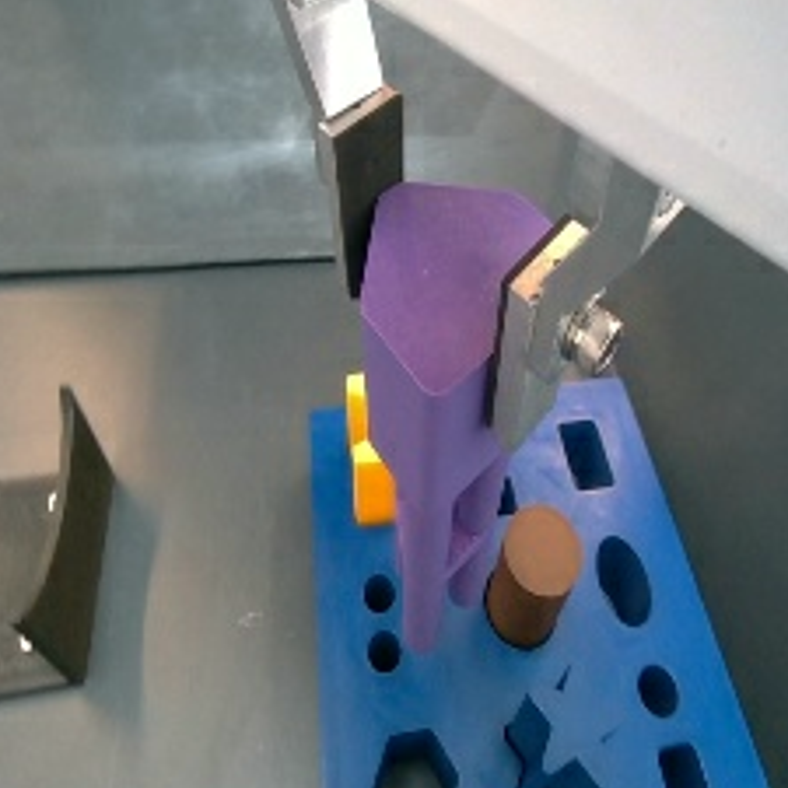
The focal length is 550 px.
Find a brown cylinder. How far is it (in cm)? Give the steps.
Pixel: (541, 562)
Edges: (499, 566), (569, 588)
Size in pixels = √((569 − 499)² + (588 − 566)²) = 73 px
True size ≈ 3.6 cm
Depth = focal length × true size / size in pixels = 550 × 3.6 / 73 = 27.1 cm
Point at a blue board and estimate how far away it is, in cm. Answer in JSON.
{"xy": [635, 688], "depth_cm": 30.4}
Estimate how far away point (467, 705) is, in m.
0.295
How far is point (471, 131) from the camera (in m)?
0.522
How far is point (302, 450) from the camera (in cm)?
42.3
